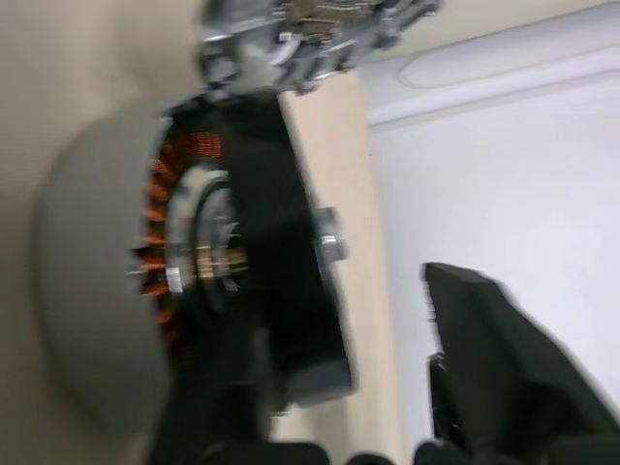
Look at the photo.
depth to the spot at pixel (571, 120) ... 83 centimetres
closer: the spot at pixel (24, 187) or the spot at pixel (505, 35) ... the spot at pixel (24, 187)
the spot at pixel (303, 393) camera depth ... 9 centimetres
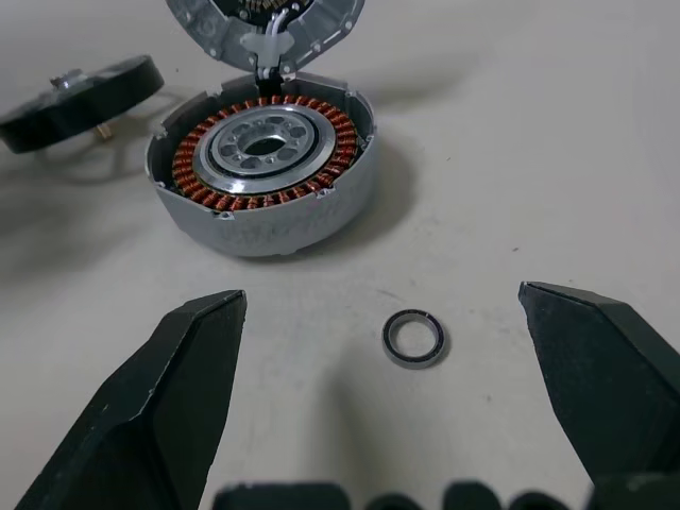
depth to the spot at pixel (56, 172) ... 21 centimetres
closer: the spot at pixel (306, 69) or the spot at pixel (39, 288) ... the spot at pixel (39, 288)
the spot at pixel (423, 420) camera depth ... 12 centimetres
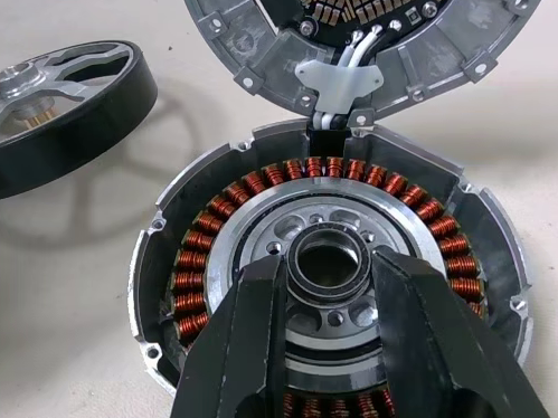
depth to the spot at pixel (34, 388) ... 12 centimetres
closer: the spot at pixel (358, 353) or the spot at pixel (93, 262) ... the spot at pixel (358, 353)
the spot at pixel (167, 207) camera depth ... 12 centimetres
